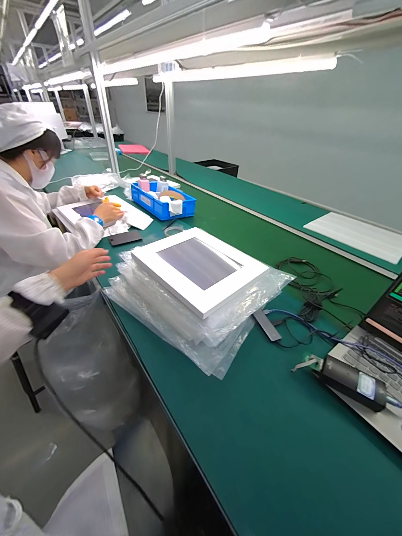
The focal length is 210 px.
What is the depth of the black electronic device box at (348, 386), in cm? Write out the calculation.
Edge pixels: (322, 364), (388, 401)
Real span ≈ 14.6 cm
Apparent span = √((388 − 322)² + (401 − 364)²) = 76 px
Depth = focal length × real span / apparent span = 210 × 14.6 / 76 = 40.3 cm
